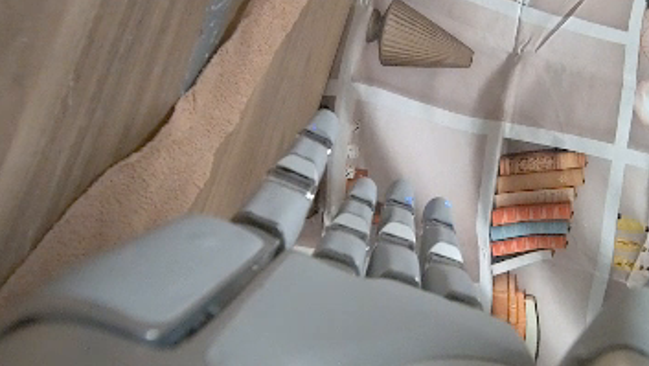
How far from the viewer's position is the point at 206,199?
0.31m

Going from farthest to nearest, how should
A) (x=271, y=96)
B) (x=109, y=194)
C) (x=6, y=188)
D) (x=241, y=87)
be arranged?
(x=271, y=96), (x=241, y=87), (x=109, y=194), (x=6, y=188)

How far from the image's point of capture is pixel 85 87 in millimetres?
191

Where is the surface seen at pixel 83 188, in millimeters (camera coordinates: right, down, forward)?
(-95, 2, 207)

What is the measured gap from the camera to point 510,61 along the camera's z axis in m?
0.48

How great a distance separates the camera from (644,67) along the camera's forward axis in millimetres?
434

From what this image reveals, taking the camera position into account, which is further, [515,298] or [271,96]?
[515,298]

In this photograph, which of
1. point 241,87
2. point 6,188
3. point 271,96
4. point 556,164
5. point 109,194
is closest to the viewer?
point 6,188

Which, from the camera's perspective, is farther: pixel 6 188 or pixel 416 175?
pixel 416 175

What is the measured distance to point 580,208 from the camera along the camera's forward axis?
43.8cm

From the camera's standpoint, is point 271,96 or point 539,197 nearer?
point 271,96

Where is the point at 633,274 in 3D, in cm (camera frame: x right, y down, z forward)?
(37.0, 10.4, 41.5)

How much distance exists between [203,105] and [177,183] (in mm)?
44

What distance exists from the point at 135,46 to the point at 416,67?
358mm

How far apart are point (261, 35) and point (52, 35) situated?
0.15 metres

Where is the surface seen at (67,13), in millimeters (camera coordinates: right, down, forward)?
(-85, -54, 173)

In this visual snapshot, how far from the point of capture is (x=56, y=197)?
0.640 feet

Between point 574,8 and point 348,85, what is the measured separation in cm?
31.1

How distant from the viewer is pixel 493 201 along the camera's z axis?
48.3 centimetres

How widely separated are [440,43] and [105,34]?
0.40m

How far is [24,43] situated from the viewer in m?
0.16

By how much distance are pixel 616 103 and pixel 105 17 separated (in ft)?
1.66

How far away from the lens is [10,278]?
18.7 cm
